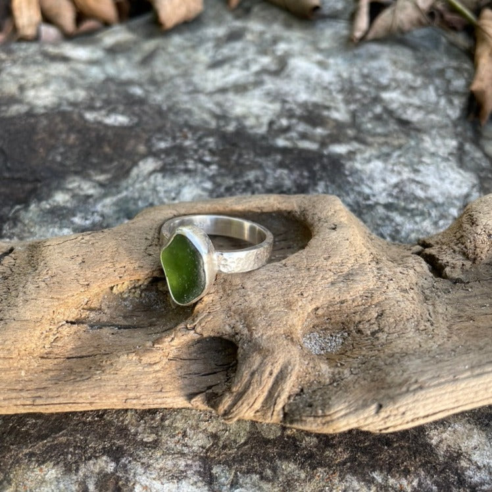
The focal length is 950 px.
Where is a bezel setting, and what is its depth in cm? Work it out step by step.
Position in the image: (203, 254)
Edge pixels: (193, 225), (193, 302)
Size in pixels = 302 - 225 = 77 px
True size ≈ 1.4 cm
Depth = focal length × true size / size in pixels = 950 × 1.4 / 77 = 17.3 cm
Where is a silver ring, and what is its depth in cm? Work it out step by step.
Position in the image: (202, 256)
Edge pixels: (163, 268), (270, 232)
Size in pixels = √((270 - 163)² + (268 - 232)²) = 113 px
True size ≈ 2.1 cm
Depth = focal length × true size / size in pixels = 950 × 2.1 / 113 = 17.7 cm
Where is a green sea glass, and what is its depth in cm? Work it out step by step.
Position in the image: (183, 270)
Edge pixels: (176, 234), (189, 302)
Size in pixels = √((189 - 176)² + (302 - 234)²) = 69 px
True size ≈ 1.3 cm
Depth = focal length × true size / size in pixels = 950 × 1.3 / 69 = 17.9 cm
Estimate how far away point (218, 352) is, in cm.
17.4
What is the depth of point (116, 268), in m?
0.185
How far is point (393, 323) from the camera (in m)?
0.174
